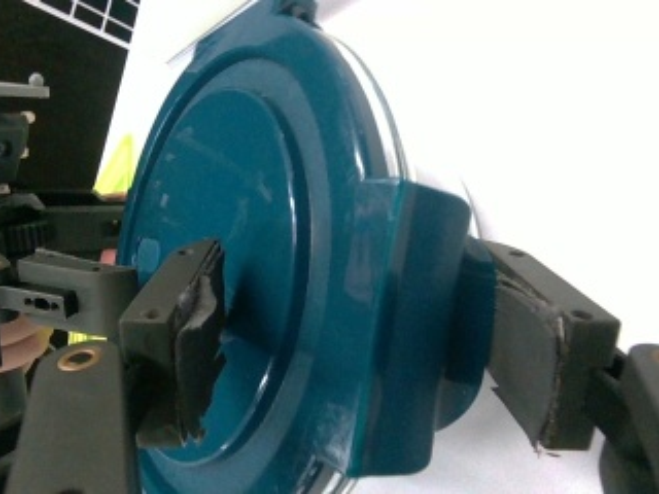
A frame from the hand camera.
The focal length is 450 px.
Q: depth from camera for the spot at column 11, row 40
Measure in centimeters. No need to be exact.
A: 101 centimeters
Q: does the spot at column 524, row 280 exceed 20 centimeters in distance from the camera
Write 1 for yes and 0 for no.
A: 0
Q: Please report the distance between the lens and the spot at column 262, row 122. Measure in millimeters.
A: 92 millimeters
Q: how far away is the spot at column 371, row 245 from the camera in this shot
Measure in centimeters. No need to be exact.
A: 7 centimeters
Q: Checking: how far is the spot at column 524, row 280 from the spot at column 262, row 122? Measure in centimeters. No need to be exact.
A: 6 centimeters
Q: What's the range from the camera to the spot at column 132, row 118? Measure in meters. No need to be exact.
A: 0.48 meters
